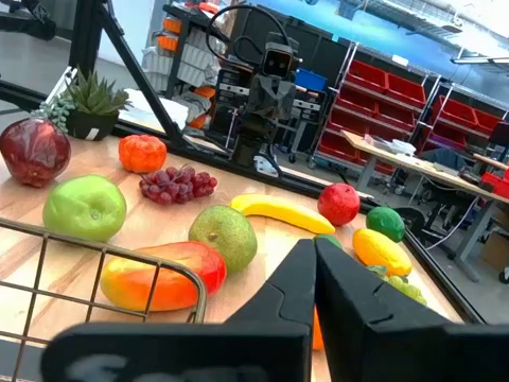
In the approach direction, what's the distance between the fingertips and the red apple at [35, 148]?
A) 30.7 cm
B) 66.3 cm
A) 30.7 cm
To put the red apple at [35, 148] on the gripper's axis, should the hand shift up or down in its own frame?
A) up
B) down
B) down
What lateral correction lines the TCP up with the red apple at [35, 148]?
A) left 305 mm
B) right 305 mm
A) left 305 mm
